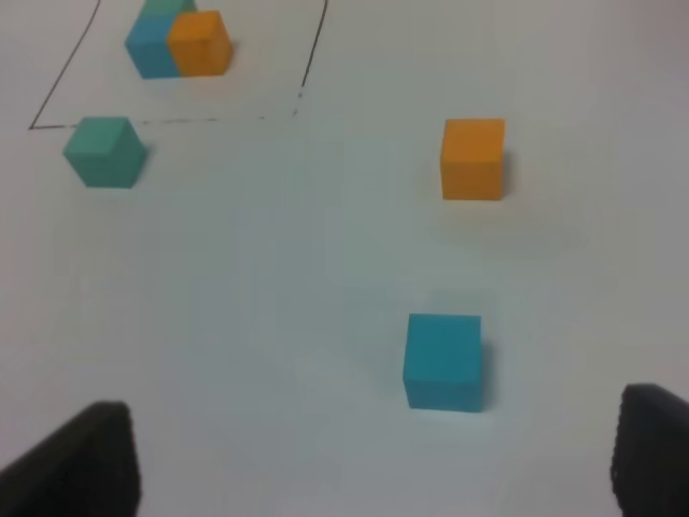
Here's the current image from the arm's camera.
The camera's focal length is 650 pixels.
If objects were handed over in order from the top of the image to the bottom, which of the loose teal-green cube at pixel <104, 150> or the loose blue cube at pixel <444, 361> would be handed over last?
the loose blue cube

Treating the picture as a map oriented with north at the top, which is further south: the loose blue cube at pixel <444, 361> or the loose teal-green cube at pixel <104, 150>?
the loose blue cube

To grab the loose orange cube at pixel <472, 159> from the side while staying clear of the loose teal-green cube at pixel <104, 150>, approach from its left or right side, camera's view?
right

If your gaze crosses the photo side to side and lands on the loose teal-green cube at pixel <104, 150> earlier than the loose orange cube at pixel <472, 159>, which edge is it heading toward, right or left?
right

